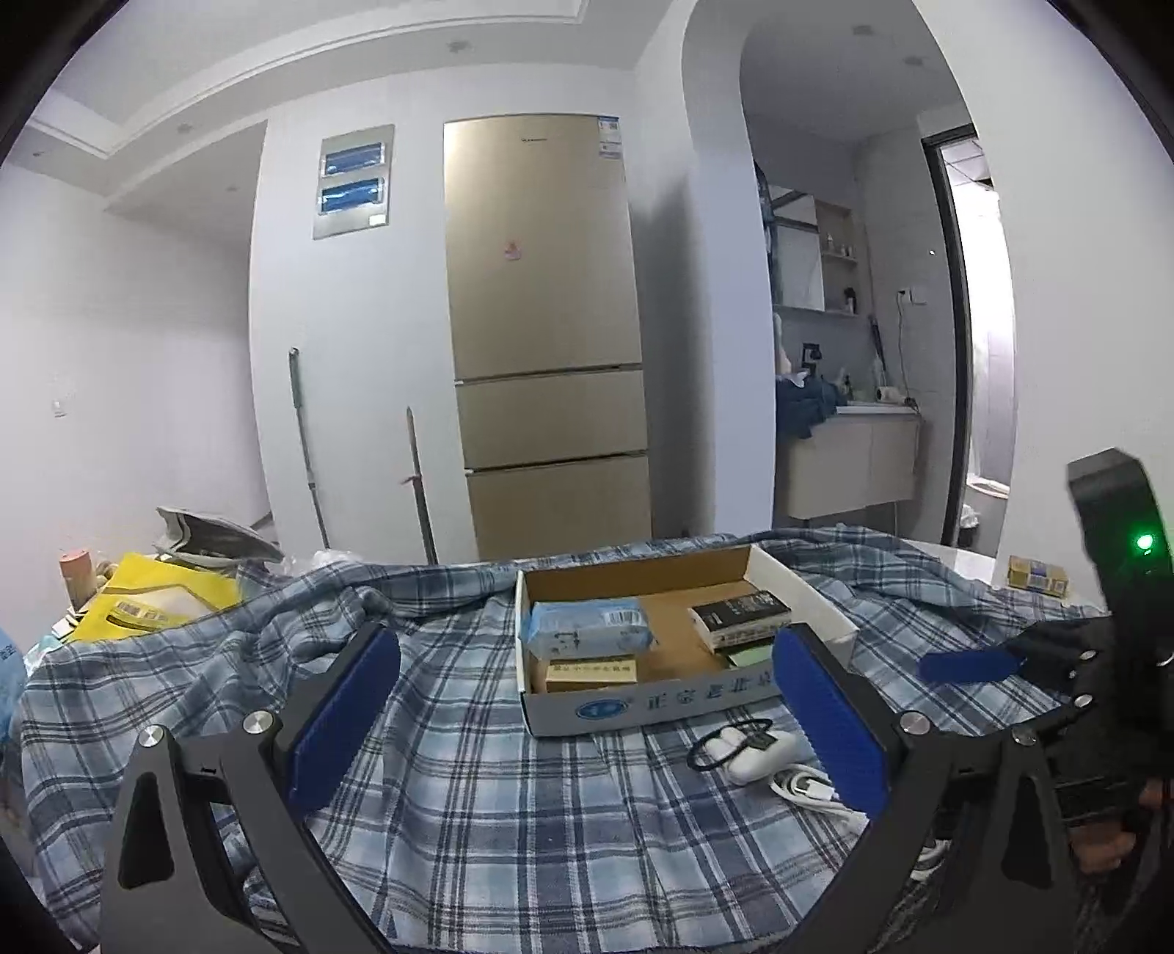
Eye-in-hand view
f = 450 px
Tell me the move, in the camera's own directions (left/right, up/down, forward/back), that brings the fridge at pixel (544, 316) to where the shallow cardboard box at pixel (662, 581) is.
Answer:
right by 0.191 m, down by 0.572 m, back by 0.714 m
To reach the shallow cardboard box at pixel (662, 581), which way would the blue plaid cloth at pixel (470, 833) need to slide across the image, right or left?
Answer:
right
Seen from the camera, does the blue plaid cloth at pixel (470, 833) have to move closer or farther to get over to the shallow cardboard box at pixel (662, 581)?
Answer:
farther
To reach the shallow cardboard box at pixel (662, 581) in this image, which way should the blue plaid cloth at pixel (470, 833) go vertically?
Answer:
up
